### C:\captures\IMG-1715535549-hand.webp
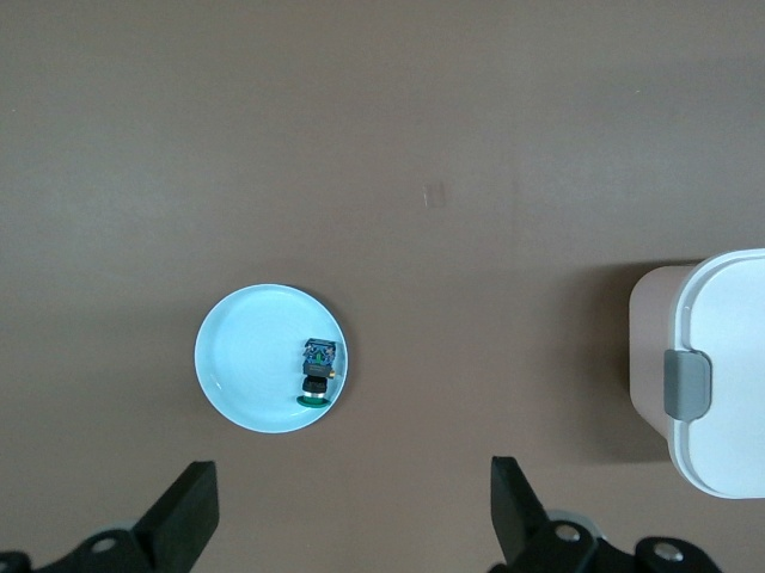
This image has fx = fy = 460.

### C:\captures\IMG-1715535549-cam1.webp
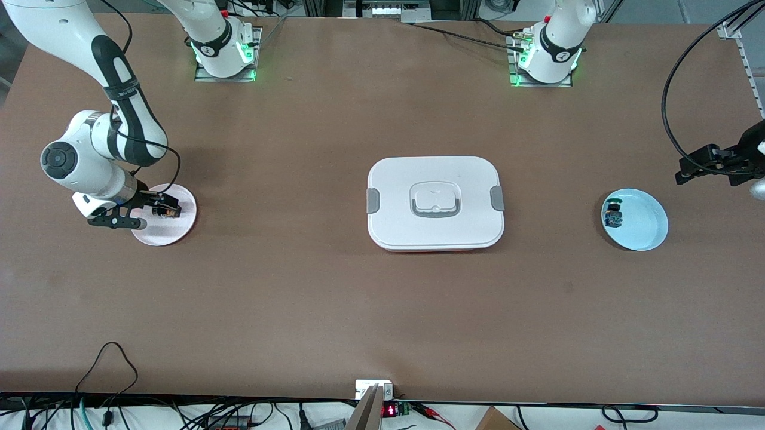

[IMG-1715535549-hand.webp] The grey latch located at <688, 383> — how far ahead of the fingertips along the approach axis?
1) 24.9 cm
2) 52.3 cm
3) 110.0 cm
1
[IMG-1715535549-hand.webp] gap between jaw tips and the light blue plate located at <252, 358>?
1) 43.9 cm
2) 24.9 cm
1
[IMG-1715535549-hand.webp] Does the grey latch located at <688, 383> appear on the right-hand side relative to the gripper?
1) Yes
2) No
1
